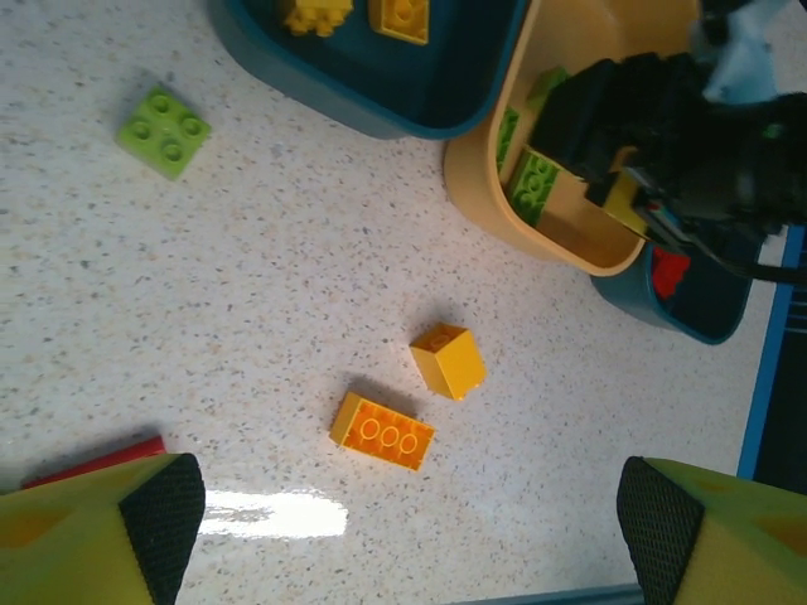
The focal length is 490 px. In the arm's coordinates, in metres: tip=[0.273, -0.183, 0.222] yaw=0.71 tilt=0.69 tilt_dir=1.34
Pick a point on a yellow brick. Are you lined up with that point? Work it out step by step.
Yellow brick: pixel (447, 353)
Spot straight below the gripper: (200, 336)
Gap right in the picture ≈ 0.143 m
Gap up in the picture ≈ -0.019 m
Picture right, in the arm's axes = (cos(yaw), sin(yaw)) = (cos(0.71), sin(0.71)) = (0.758, 0.652)
Picture up, in the arm's axes = (-sin(yaw), cos(yaw)) = (-0.652, 0.758)
Move = gap right × picture right + gap up × picture up = 0.143 × (0.758, 0.652) + (-0.019) × (-0.652, 0.758) = (0.121, 0.079) m
New position = tip + move = (0.273, -0.183) + (0.121, 0.079) = (0.394, -0.104) m
Distance to move = √(0.121² + 0.079²) = 0.145 m
Lined up (within 0.02 m)? 0.145 ≥ 0.02, so no
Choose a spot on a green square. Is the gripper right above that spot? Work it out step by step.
Green square: pixel (164, 132)
Spot straight below the gripper: (200, 336)
Gap right in the picture ≈ -0.016 m
Gap up in the picture ≈ 0.104 m
Picture right, in the arm's axes = (cos(yaw), sin(yaw)) = (cos(0.71), sin(0.71)) = (0.758, 0.652)
Picture up, in the arm's axes = (-sin(yaw), cos(yaw)) = (-0.652, 0.758)
Move = gap right × picture right + gap up × picture up = -0.016 × (0.758, 0.652) + 0.104 × (-0.652, 0.758) = (-0.080, 0.068) m
New position = tip + move = (0.273, -0.183) + (-0.080, 0.068) = (0.193, -0.115) m
Distance to move = √((-0.080)² + 0.068²) = 0.105 m
Lined up (within 0.02 m)? 0.105 ≥ 0.02, so no
